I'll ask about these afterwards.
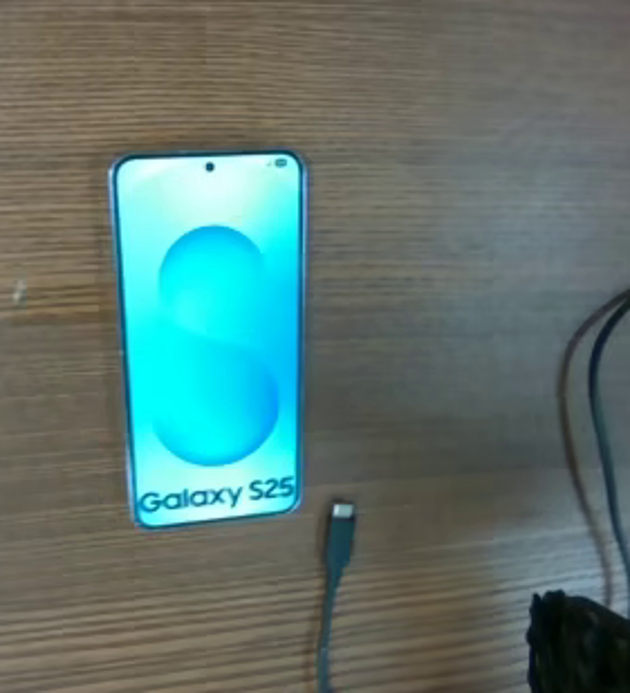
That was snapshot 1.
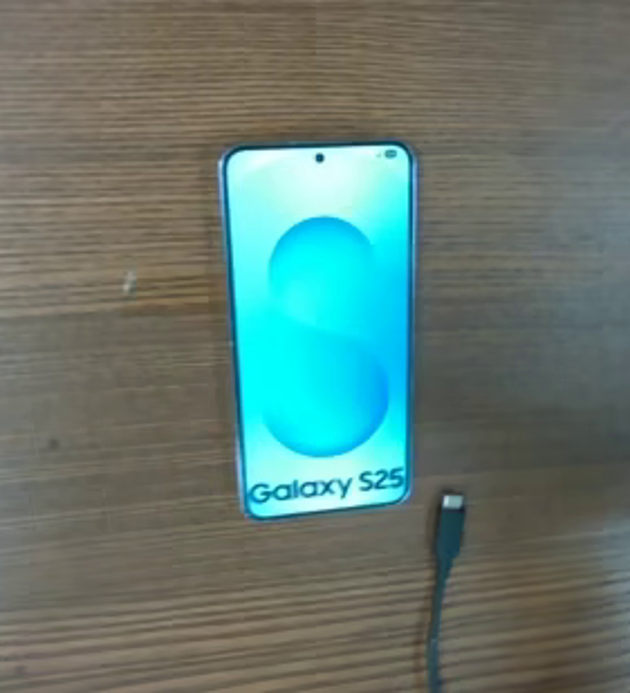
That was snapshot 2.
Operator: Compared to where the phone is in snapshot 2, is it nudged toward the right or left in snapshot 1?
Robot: Left.
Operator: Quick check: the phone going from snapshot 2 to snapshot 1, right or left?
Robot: Left.
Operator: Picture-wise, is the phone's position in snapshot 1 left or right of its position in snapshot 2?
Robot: Left.
